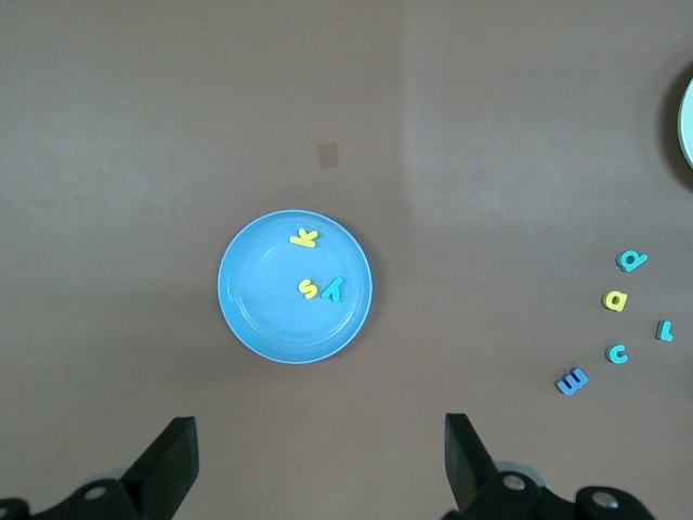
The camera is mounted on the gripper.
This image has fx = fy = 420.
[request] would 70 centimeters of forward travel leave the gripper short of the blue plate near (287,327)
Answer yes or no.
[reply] no
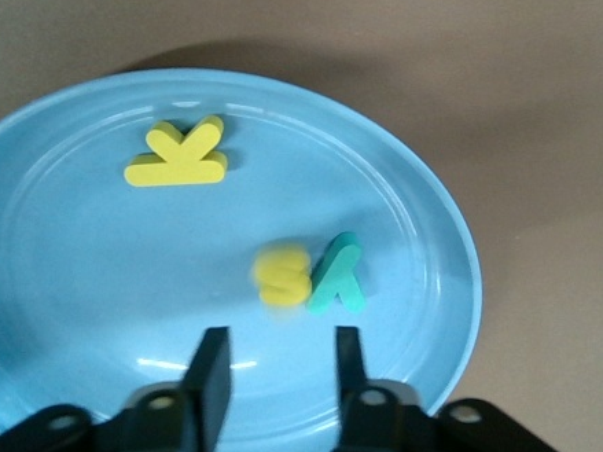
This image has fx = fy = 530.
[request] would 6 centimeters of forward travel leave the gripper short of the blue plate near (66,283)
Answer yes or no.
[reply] no
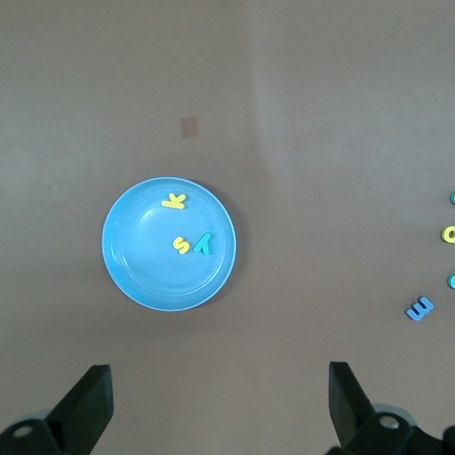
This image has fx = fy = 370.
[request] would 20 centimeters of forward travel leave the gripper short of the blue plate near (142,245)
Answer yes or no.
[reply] yes
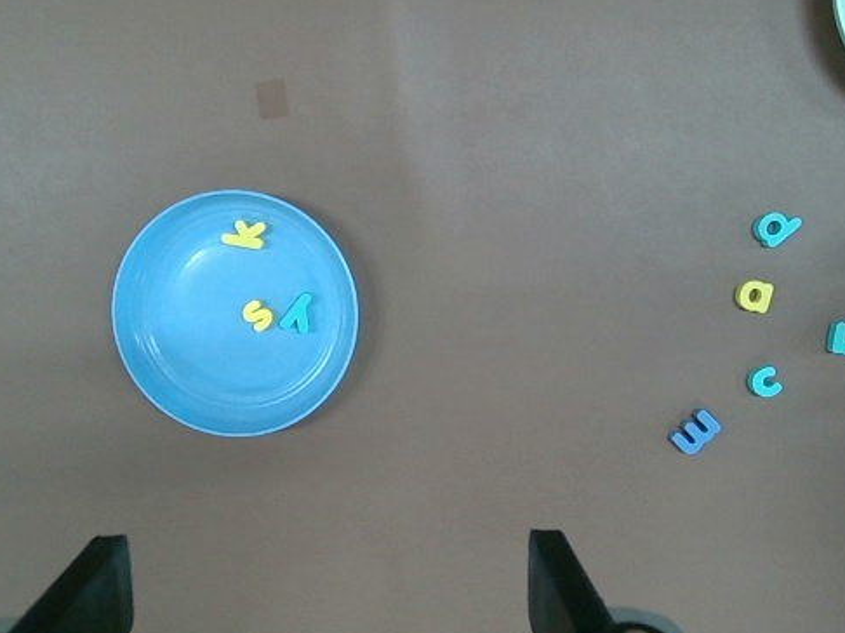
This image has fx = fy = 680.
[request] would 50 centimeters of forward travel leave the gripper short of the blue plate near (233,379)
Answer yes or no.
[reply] no
